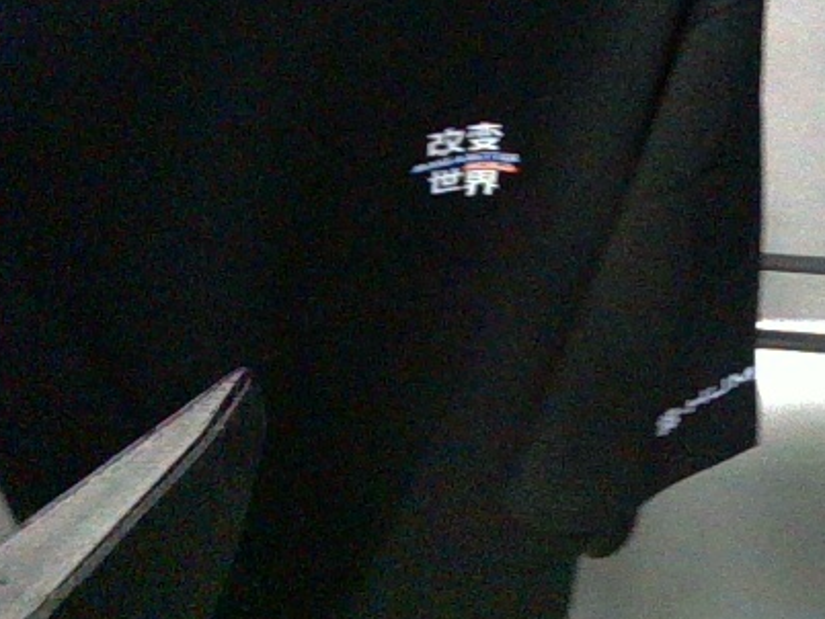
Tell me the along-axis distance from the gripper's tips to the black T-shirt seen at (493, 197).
24.9 centimetres.
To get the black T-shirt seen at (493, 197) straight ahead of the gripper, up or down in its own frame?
Down.
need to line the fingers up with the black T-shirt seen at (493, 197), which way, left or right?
Left.
